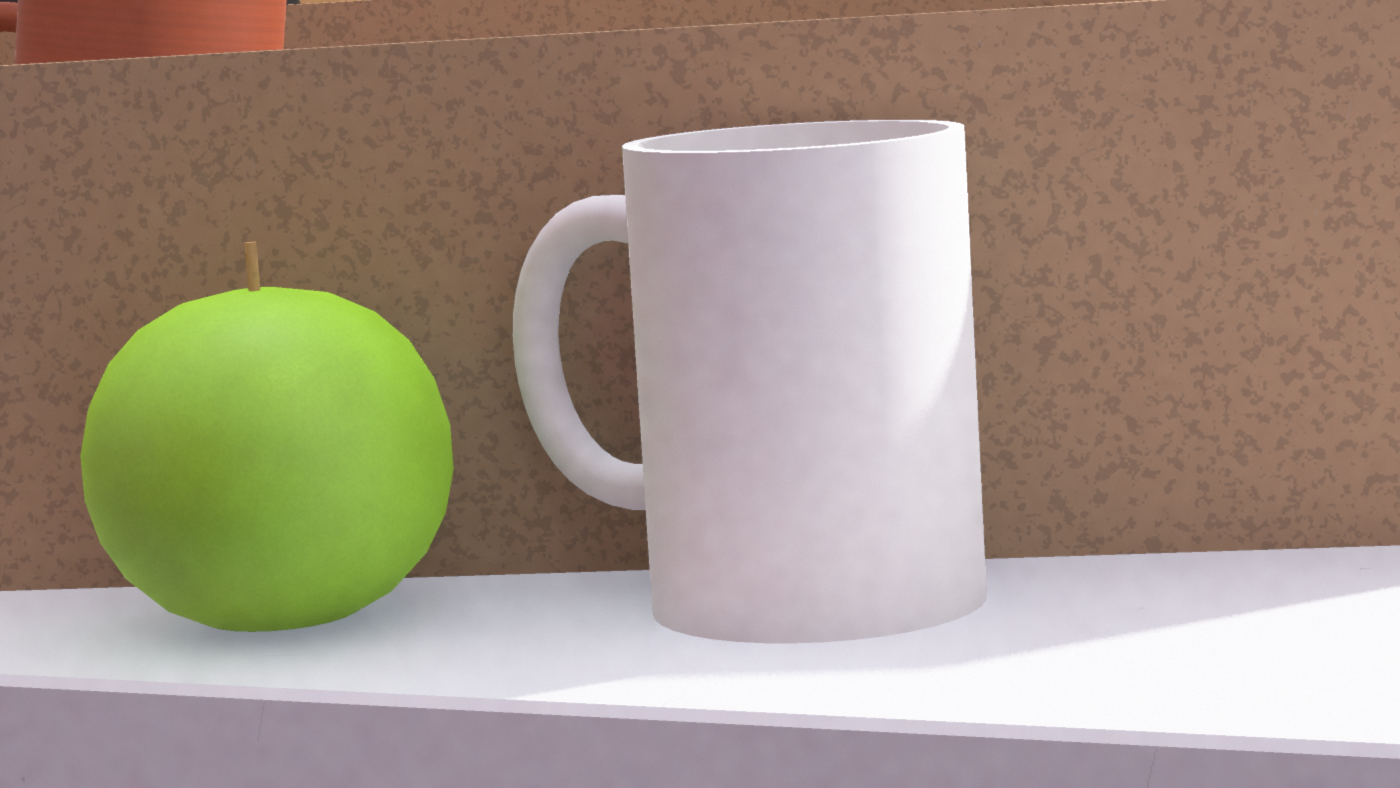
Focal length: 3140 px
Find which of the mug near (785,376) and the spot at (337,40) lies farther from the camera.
The spot at (337,40).
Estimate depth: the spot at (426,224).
69.7 centimeters.
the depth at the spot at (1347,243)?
67.2 centimeters.
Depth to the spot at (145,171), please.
70.3 centimeters.
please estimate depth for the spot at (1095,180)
67.6 centimeters.
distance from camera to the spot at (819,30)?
67.9 centimeters.
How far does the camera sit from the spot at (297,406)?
63.0 centimeters.
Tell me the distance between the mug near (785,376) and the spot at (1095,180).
10.0 centimeters.
